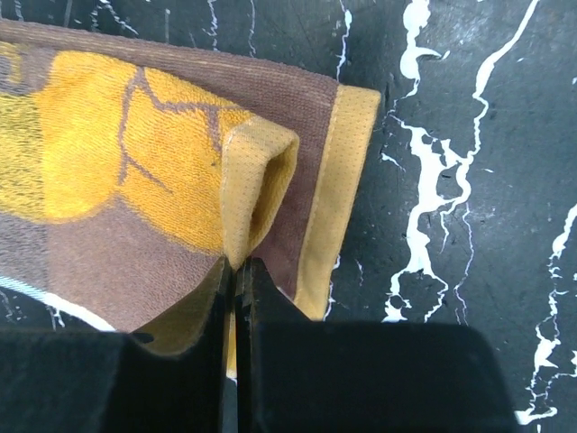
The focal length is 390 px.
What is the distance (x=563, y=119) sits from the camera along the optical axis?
14.3 cm

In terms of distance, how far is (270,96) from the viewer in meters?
0.15

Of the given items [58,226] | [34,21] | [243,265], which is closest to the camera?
[243,265]

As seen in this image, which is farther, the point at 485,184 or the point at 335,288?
the point at 335,288

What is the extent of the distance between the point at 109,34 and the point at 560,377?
0.801ft

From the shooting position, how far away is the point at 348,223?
0.561 feet

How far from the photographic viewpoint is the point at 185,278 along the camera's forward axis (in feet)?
0.59

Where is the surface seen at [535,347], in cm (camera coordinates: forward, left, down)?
(17.8, -10.8, 5.8)

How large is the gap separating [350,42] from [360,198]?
60 mm

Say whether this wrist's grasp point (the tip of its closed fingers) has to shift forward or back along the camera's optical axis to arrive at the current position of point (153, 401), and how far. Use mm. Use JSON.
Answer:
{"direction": "back", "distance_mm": 102}

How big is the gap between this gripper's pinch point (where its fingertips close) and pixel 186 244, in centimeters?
3.7

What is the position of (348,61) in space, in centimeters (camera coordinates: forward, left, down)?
(14.7, -2.2, -5.7)

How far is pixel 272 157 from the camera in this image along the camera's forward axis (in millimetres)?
124

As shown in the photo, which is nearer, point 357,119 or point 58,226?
point 357,119

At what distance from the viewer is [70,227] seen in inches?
7.21

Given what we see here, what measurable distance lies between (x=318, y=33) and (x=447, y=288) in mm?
118

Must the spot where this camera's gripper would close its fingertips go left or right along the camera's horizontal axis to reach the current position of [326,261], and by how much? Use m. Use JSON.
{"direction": "right", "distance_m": 0.036}

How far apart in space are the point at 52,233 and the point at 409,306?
0.577 ft

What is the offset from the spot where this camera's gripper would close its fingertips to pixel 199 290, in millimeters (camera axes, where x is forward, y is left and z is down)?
(-44, 4, 1)

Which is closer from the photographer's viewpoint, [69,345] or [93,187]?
[69,345]

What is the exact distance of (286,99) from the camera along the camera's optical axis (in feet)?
0.48

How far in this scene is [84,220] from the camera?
18.0cm

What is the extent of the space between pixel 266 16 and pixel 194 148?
0.184 ft

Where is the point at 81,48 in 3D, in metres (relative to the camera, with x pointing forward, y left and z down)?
(0.150, 0.083, -0.068)

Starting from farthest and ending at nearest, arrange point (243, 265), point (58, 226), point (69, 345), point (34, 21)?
point (58, 226) > point (34, 21) > point (243, 265) > point (69, 345)

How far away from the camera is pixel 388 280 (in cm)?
17.8

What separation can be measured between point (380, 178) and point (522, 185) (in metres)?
0.05
